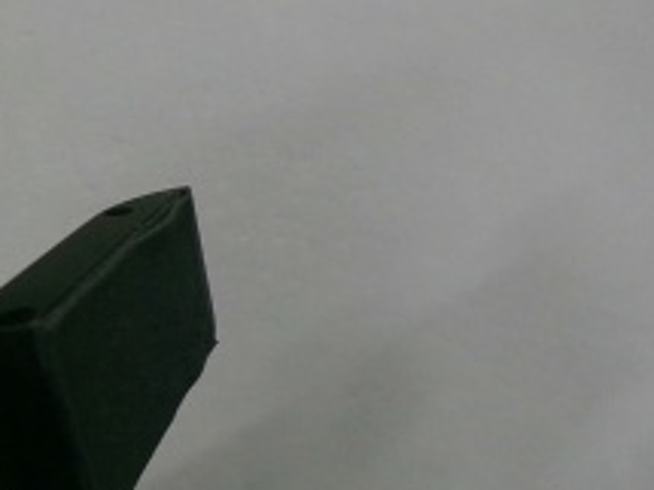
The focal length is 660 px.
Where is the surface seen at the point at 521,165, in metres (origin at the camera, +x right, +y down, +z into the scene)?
(0.051, -0.021, 0.170)

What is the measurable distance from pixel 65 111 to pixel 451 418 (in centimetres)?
12.2

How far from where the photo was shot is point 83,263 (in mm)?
78

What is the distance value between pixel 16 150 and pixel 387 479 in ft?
0.39

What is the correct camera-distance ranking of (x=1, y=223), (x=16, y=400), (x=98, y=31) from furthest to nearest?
1. (x=98, y=31)
2. (x=1, y=223)
3. (x=16, y=400)

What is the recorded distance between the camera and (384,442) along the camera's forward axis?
13.7 centimetres

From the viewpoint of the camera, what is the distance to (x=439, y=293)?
153mm

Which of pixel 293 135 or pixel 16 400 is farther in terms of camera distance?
pixel 293 135

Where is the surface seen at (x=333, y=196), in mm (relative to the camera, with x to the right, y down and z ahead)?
(2, -12, 167)

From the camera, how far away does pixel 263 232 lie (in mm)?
162

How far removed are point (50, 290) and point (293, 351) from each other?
0.08 meters

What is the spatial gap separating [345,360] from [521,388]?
4.0 centimetres

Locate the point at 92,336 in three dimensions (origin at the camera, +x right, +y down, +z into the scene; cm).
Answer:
(-2.4, 1.0, 7.4)

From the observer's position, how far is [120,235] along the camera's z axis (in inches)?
3.33

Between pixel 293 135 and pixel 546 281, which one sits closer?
pixel 546 281

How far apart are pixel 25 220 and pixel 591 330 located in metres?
0.13

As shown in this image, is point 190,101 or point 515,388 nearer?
point 515,388

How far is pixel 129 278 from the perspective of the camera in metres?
0.08

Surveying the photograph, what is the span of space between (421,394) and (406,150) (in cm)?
6.5

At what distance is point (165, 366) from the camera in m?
0.09

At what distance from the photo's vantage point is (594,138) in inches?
6.86

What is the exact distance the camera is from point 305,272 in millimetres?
157

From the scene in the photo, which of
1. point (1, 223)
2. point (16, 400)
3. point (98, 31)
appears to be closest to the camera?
point (16, 400)
